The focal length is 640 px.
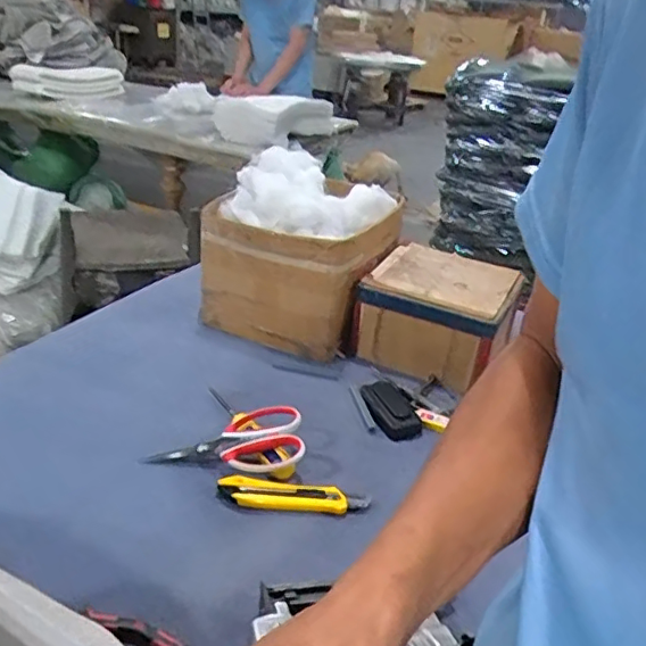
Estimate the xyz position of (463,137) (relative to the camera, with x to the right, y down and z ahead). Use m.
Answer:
(0.486, -0.644, 2.208)

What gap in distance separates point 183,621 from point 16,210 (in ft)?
7.245

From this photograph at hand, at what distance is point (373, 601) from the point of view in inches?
10.80

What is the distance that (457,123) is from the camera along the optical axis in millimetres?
2193

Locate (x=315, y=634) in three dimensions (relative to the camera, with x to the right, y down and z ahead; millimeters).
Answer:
(-3, 125, 256)

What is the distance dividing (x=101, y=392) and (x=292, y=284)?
11.56 inches

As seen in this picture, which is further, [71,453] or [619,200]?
[71,453]

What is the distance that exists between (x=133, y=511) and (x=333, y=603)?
1.479ft

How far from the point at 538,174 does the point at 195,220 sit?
6.102 feet

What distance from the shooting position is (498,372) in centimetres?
38.9

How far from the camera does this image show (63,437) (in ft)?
2.410

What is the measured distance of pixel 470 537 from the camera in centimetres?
31.7

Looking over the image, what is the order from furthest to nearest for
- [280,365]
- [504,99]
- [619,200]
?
[504,99] → [280,365] → [619,200]

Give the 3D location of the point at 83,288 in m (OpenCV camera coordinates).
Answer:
(-0.939, -0.136, 2.504)

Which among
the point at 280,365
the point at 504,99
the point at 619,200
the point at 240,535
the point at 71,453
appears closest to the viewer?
the point at 619,200

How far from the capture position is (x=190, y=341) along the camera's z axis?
1008 millimetres

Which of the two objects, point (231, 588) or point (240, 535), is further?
point (240, 535)

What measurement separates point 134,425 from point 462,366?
45.9 centimetres

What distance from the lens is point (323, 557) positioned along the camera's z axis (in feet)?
2.063

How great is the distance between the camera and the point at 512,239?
219.5 centimetres

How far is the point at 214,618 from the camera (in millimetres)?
553

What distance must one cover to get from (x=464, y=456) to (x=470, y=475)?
1.5cm

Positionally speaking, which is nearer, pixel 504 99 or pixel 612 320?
pixel 612 320
